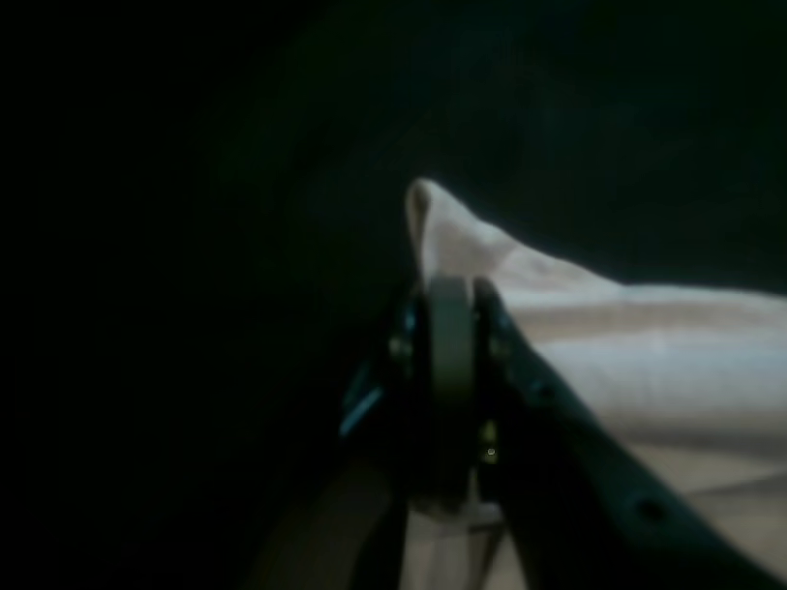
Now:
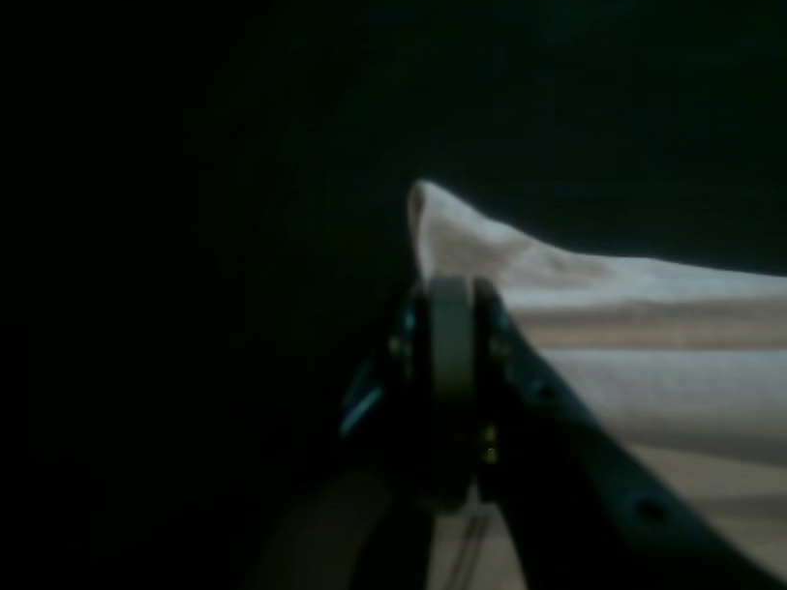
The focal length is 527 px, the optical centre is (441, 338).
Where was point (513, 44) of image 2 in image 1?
[484, 152]
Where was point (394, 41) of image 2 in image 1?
[354, 140]
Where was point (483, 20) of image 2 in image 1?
[453, 123]
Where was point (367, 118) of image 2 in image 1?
[320, 228]
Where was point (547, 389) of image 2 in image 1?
on the gripper
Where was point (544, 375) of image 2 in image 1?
on the gripper
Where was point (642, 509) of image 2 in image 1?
on the gripper
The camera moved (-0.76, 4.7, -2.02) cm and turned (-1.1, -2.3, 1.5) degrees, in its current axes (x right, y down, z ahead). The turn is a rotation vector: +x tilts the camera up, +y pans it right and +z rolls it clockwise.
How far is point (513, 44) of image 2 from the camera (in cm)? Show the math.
In image 1: (484, 152)
Lens distortion: small
Corrected for the turn = (484, 152) rotated by (1.1, 2.3, -1.5) degrees = (501, 138)
Disparity in y = 138 - 44 = 94 px
Pixels from centre = 138 - 338 = -200 px
Depth = (focal length * move down - pixels from centre * move ahead) / disparity = (527 * 4.7 - (-200) * (-2.02)) / 94 = (2476.9 - 404) / 94 = 2072.9 / 94 = 22.1 cm
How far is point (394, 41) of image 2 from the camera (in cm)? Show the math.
In image 1: (354, 140)
Lens distortion: small
Corrected for the turn = (354, 140) rotated by (1.1, 2.3, -1.5) degrees = (370, 132)
Disparity in y = 132 - 41 = 91 px
Pixels from centre = 132 - 338 = -206 px
Depth = (focal length * move down - pixels from centre * move ahead) / disparity = (527 * 4.7 - (-206) * (-2.02)) / 91 = (2476.9 - 416.12) / 91 = 2060.78 / 91 = 22.6 cm
